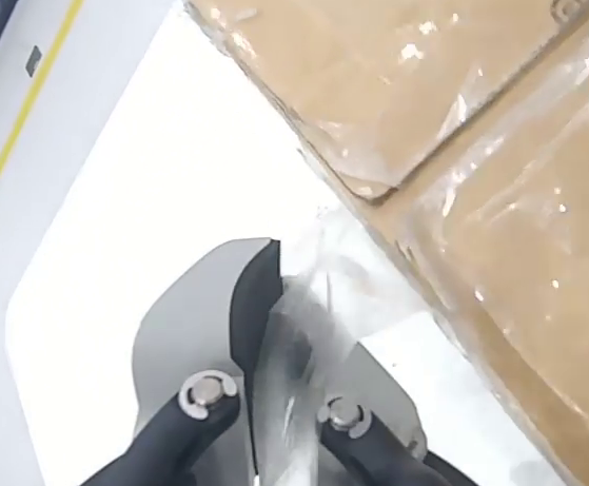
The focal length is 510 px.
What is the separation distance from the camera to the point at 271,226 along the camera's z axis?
1.172 feet

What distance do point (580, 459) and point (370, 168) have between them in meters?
0.07

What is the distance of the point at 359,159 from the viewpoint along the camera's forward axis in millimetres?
122

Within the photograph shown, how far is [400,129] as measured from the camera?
116 mm

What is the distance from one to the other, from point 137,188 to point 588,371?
436mm

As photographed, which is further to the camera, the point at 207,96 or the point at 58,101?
the point at 58,101

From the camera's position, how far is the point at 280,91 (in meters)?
0.14

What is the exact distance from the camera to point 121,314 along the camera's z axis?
0.45 meters

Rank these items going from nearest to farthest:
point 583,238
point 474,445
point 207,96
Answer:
point 583,238 → point 474,445 → point 207,96

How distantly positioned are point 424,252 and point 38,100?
238.1 centimetres

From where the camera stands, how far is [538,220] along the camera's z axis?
3.68 inches

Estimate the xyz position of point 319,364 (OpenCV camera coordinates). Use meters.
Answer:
(0.005, 0.026, 0.106)

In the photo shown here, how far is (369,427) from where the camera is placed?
0.281ft

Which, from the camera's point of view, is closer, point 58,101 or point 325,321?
point 325,321

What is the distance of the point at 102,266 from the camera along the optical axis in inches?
18.95

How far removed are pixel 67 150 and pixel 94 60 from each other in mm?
345

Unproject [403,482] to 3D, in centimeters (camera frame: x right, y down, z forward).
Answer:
(1.7, 3.7, 7.6)

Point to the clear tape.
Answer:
(301, 344)
